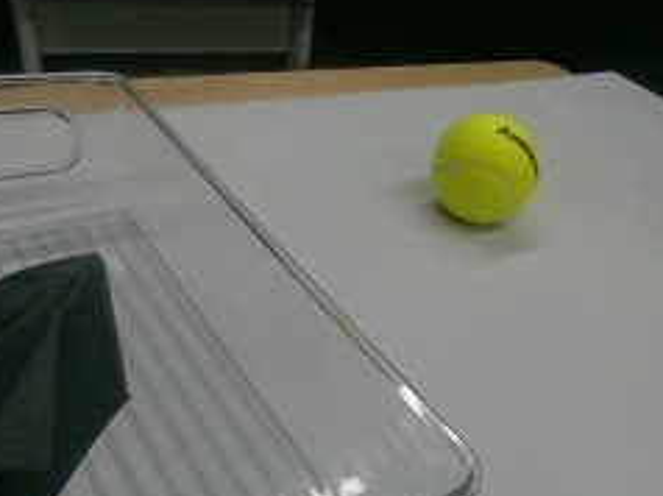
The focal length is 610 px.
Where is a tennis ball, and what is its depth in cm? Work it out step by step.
Position in the image: (486, 154)
Endpoints: (433, 168), (539, 168)
Size in pixels = 539 - 433 = 106 px
True size ≈ 6.3 cm
Distance from the camera = focal length × true size / size in pixels = 610 × 6.3 / 106 = 36.3 cm
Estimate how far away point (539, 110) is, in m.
0.584
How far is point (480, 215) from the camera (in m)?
0.370
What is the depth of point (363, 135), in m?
0.456
